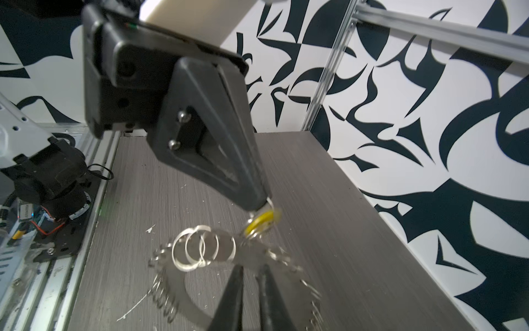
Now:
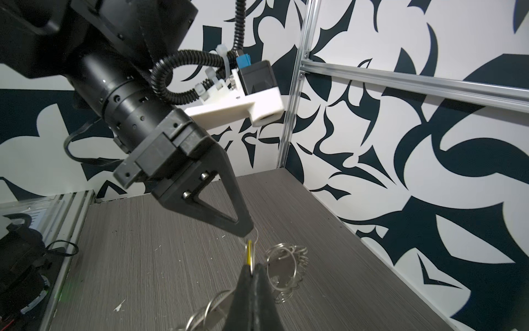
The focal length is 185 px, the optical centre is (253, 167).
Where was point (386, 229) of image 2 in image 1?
[409, 207]
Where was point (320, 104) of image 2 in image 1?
[368, 63]
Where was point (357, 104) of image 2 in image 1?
[414, 67]
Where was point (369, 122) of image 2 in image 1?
[423, 90]
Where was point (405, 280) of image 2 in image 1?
[416, 257]
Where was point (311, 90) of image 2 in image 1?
[360, 45]
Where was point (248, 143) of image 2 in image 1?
[277, 99]
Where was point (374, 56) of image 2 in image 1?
[454, 5]
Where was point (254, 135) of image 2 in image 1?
[285, 91]
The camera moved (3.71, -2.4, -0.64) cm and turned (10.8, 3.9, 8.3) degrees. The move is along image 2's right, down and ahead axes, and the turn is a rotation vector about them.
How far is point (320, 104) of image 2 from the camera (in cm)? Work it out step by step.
In image 1: (368, 63)
Lens distortion: small, but non-square pixels can throw off triangulation
Depth ≈ 66.9 cm
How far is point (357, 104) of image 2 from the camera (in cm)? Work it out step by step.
In image 1: (414, 67)
Lens distortion: small, but non-square pixels can throw off triangulation
Depth ≈ 54.8 cm
